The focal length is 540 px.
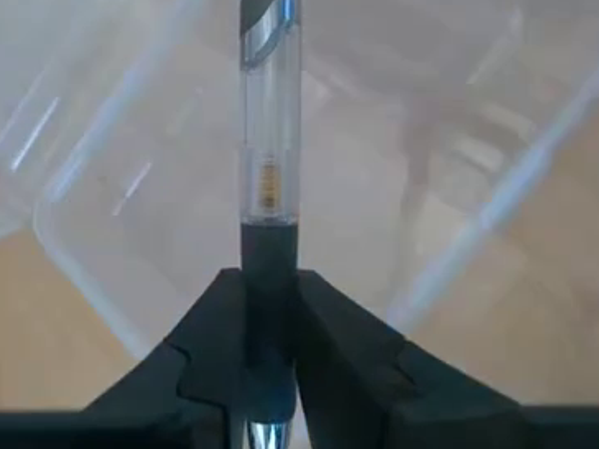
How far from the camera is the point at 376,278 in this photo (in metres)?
0.179

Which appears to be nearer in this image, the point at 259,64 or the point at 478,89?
the point at 259,64

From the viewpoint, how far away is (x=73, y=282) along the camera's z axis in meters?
0.224

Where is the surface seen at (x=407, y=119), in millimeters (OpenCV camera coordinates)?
(36, -36, 185)

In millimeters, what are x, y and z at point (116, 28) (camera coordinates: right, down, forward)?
(-87, -93, 241)

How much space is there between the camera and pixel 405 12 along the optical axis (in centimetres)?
19.2

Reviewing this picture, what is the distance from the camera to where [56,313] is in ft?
0.735

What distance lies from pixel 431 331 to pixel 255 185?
0.095 metres

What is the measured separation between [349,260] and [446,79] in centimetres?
6.8

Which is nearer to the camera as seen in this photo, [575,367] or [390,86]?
[575,367]

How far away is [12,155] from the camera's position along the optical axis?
25.1 centimetres

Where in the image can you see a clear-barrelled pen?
(267, 127)

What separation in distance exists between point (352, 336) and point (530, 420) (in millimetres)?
39

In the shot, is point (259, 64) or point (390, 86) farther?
point (390, 86)

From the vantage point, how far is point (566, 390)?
157mm

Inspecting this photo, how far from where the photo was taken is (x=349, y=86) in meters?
0.194

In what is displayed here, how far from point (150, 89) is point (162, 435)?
21.3 cm

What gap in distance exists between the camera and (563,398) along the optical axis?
6.17 inches
